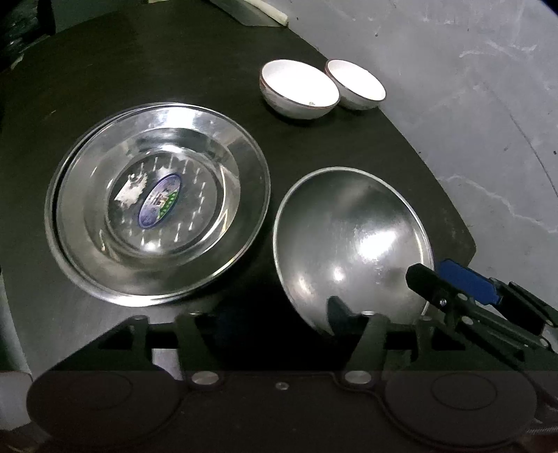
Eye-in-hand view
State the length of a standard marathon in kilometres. About 42.2 km
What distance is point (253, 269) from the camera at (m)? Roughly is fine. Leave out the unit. 0.19
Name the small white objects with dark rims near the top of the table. Small bowls
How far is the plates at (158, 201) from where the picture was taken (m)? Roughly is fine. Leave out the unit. 0.18
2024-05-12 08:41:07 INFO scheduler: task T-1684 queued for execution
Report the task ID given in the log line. T-1684
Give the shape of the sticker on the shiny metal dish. Oval
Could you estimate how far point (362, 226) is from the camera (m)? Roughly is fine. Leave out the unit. 0.19
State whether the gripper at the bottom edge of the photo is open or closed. Open
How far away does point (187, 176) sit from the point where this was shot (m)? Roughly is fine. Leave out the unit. 0.19
